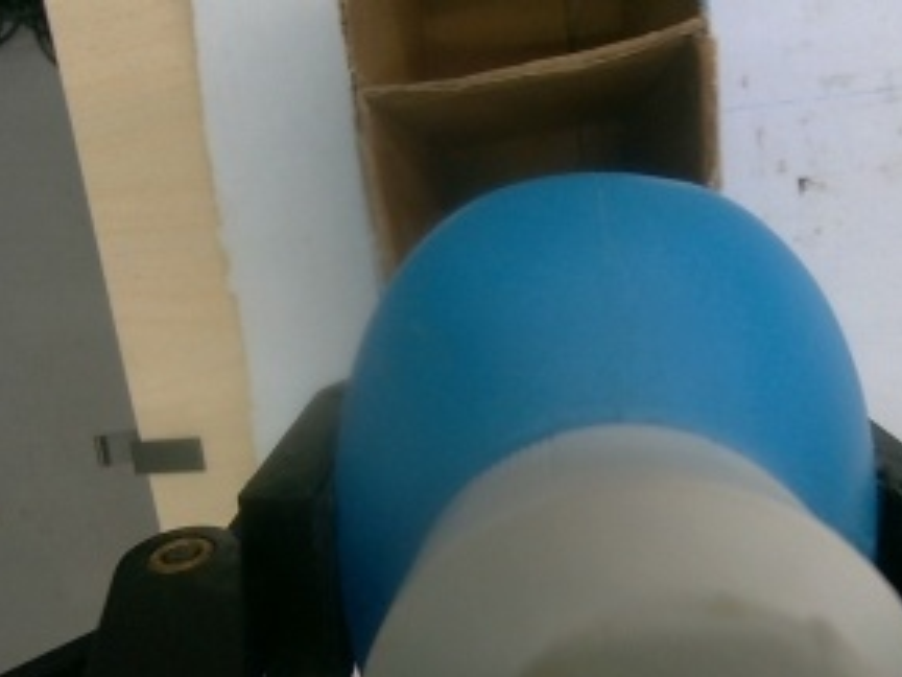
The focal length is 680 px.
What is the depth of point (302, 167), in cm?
36.1
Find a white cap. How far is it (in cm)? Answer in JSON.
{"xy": [634, 609], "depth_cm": 5.4}
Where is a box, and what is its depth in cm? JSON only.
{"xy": [515, 89], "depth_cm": 20.6}
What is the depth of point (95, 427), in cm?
110.7
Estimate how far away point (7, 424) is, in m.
1.12
